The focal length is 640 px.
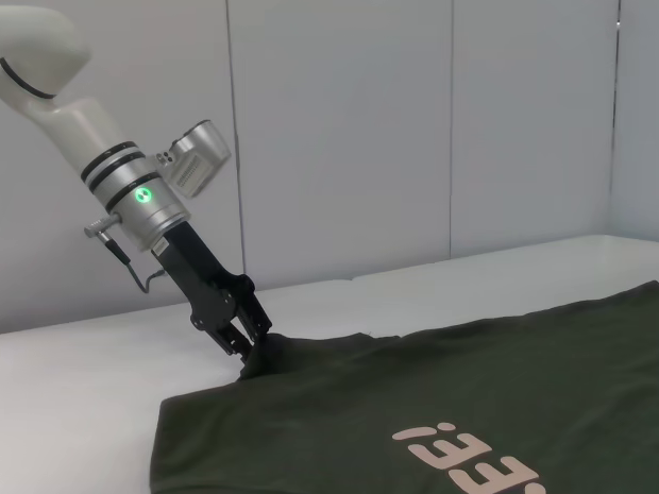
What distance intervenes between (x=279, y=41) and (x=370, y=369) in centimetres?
53.4

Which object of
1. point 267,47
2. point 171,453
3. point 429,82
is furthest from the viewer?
point 429,82

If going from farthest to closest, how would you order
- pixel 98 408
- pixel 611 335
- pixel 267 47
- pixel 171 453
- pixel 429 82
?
pixel 429 82, pixel 267 47, pixel 611 335, pixel 98 408, pixel 171 453

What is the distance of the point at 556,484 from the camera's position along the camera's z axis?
399 millimetres

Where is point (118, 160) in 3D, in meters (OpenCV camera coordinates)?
(-0.183, -0.075, 0.565)

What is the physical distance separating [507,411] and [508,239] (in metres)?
0.715

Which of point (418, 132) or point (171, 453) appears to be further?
point (418, 132)

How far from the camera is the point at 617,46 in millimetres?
1219

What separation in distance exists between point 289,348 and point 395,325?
0.166 metres

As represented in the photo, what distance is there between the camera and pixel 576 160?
48.08 inches

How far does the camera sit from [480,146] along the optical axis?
1.118 metres

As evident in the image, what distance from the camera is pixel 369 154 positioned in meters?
1.014

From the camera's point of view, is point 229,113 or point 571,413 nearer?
point 571,413

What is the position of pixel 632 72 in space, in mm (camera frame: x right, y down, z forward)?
(560, -322, 1192)

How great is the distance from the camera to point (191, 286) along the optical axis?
57.2 cm

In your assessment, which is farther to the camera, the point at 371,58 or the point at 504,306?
the point at 371,58

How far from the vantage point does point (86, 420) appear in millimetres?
528

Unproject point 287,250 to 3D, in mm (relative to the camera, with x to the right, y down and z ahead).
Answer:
(-63, 5, 968)

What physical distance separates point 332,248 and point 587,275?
382 mm

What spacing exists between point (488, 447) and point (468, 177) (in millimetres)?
729

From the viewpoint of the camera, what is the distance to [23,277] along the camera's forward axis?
2.616 ft

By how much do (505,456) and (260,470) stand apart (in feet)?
0.537

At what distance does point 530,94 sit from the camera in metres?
1.149
